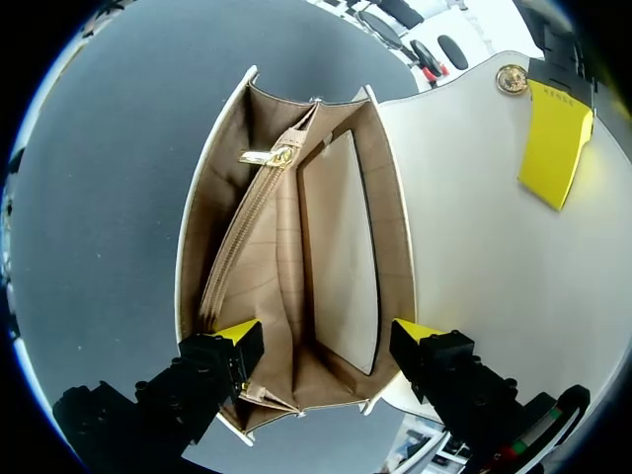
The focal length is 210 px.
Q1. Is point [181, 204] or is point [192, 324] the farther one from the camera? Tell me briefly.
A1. That's point [181, 204].

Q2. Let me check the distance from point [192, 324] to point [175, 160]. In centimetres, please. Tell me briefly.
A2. Somewhere around 14.3 centimeters.

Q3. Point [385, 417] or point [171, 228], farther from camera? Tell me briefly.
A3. Farther: point [385, 417]

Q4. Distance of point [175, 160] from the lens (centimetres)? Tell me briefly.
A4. Depth: 13.5 centimeters.

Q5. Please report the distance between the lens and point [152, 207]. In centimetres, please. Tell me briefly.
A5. Looks like 12.6 centimeters.

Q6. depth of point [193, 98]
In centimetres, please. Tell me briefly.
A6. Roughly 13.5 centimeters from the viewpoint.

